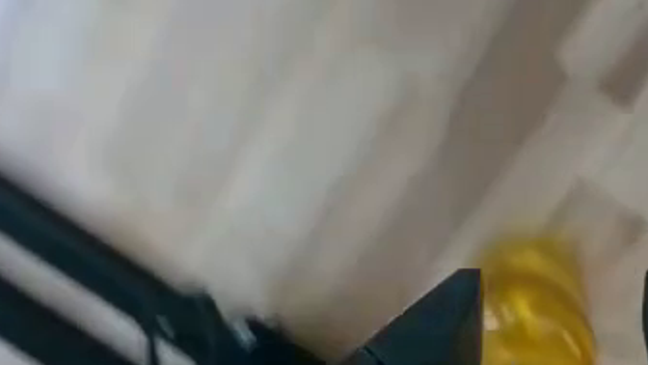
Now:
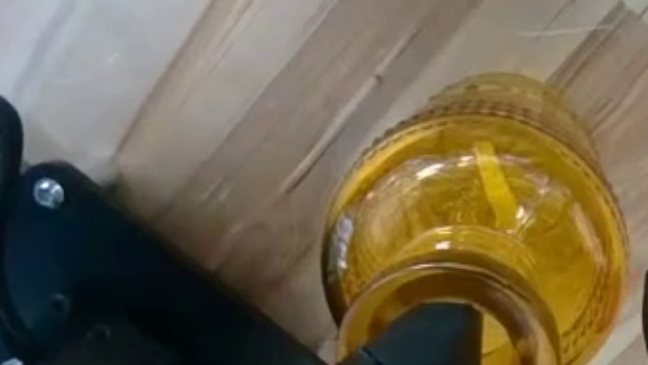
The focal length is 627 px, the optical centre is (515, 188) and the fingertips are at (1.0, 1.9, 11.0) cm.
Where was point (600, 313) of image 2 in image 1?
out of view
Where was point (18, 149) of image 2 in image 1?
[215, 308]
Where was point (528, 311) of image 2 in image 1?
out of view
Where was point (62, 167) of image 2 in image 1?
[247, 316]
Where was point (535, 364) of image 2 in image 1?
out of view
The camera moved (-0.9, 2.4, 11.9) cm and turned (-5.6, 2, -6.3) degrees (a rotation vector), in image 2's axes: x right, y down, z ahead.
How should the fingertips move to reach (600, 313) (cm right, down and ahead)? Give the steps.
Same point in image 1: out of view, so can't triangulate
Estimated depth ≈ 12.3 cm
Right of the camera = (x - centre x) × depth / focal length = (600 - 515) × 12.3 / 627 = 1.7 cm
Down from the camera = (y - centre y) × depth / focal length = (313 - 188) × 12.3 / 627 = 2.5 cm
Offset = (right, down, depth) - fingertips = (1.7, 2.5, 12.3) - (1.0, 1.9, 11.0) = (0.7, 0.6, 1.3) cm
Would the fingertips close on that exact spot? maybe
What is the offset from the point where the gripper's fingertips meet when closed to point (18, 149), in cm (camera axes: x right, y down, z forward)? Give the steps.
Same point in image 1: (215, 308)
Lens distortion: small
With the camera's turn undone = (215, 308) rotated by (5.6, -2, 6.3) degrees = (183, 212)
Shift in x = 183 - 18 = 165 px
Pixels from centre = 183 - 515 = -332 px
Depth = (focal length × move right - pixels from centre × move ahead) / shift = (627 × (-0.9) - (-332) × 11.9) / 165 = (-564.3 - (-3950.8)) / 165 = 3386.5 / 165 = 20.5 cm
Right of the camera ≈ -16.5 cm
Down from the camera ≈ -1.3 cm
Offset = (right, down, depth) - fingertips = (-16.5, -1.3, 20.5) - (1.0, 1.9, 11.0) = (-17.5, -3.2, 9.5) cm
Would the fingertips close on that exact spot? no
